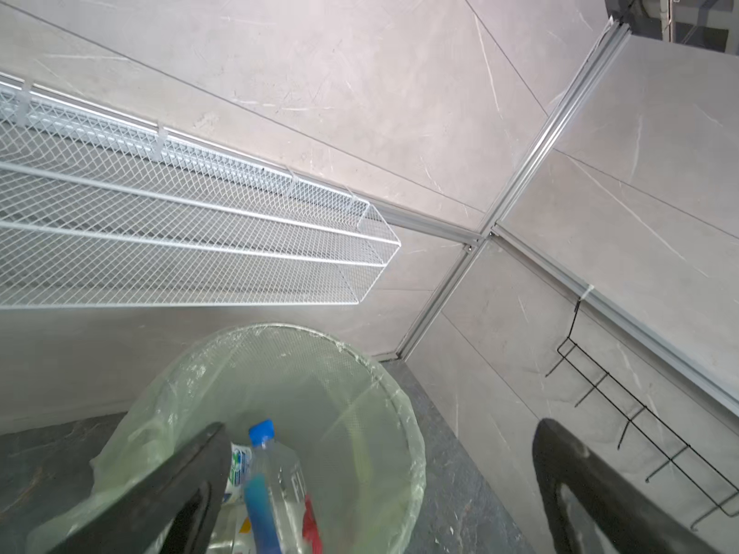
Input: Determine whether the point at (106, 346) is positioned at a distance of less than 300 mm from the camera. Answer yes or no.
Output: no
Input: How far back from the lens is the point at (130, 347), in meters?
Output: 0.49 m
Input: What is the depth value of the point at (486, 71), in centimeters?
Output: 52 cm
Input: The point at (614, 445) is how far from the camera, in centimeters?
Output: 63 cm
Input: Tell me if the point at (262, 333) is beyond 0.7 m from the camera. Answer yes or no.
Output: no
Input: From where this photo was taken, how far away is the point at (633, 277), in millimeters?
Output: 604 mm
